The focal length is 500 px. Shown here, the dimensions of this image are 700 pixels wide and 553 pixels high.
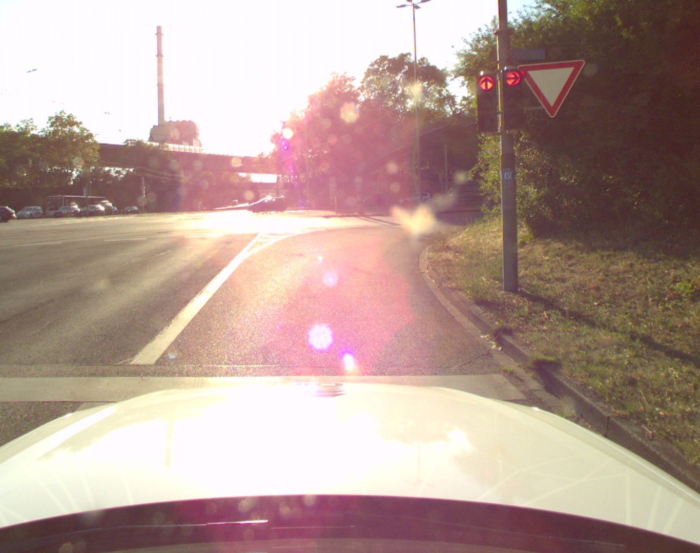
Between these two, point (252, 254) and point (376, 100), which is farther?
point (376, 100)

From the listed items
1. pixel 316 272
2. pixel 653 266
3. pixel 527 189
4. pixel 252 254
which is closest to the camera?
pixel 653 266

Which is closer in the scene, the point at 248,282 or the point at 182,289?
the point at 182,289

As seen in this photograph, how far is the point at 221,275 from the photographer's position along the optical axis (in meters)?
9.40

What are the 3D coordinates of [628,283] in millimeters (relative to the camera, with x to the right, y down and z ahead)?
(3485, 33, 6874)

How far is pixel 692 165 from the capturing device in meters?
7.56

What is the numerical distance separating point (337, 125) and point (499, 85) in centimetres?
6940

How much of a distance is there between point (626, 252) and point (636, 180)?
1116 millimetres

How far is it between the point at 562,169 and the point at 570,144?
18.2 inches

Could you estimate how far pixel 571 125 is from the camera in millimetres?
9027

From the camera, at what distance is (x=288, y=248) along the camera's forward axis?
14.3 meters

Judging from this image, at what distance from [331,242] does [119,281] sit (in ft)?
26.4

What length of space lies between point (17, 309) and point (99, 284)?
6.81 feet

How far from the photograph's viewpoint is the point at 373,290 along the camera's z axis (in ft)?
26.4

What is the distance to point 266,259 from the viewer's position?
1184cm

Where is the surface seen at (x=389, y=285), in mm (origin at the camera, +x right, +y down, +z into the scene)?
(596, 120, 8549)

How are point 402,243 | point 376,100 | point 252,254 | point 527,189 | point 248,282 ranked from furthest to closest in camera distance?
point 376,100 > point 402,243 > point 252,254 > point 527,189 > point 248,282

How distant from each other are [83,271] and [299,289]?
17.5ft

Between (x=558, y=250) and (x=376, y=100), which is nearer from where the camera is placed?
(x=558, y=250)

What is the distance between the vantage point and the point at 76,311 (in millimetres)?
6520

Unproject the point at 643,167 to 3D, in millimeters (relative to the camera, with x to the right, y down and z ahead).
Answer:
(4257, -1622, 7682)

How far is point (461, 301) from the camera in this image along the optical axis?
273 inches

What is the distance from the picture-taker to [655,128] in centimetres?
835
